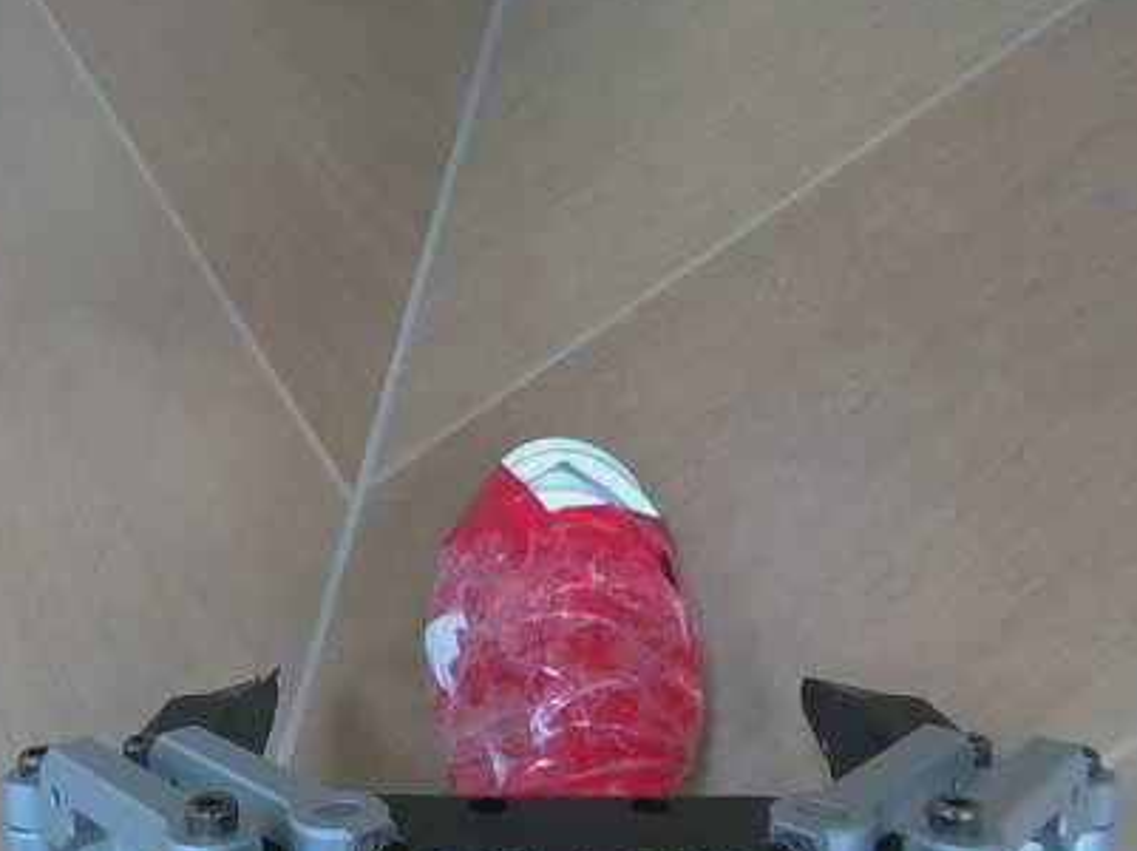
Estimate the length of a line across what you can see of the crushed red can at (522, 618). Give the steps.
Actual size ~ 5.1 cm
Edges: (429, 618), (693, 618)
Size in pixels = 693 - 429 = 264 px
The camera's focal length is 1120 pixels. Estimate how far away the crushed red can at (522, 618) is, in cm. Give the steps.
Depth = focal length * actual size / size in pixels = 1120 * 5.1 / 264 = 21.6 cm
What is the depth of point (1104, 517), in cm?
22.6
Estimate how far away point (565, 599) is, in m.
0.209
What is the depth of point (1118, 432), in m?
0.232
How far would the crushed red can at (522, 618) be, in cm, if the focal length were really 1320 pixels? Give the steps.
Depth = focal length * actual size / size in pixels = 1320 * 5.1 / 264 = 25.5 cm
